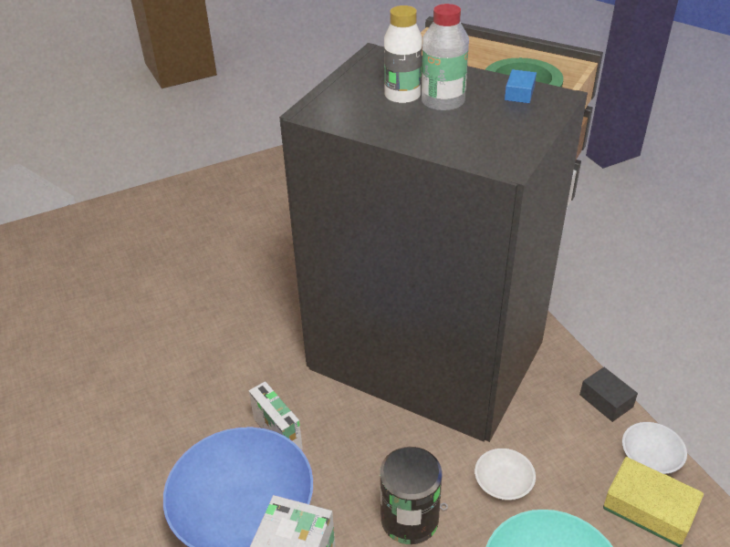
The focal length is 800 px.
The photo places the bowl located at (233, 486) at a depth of 106 cm.
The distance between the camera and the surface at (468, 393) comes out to 106 cm.
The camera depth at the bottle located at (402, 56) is 91 cm.
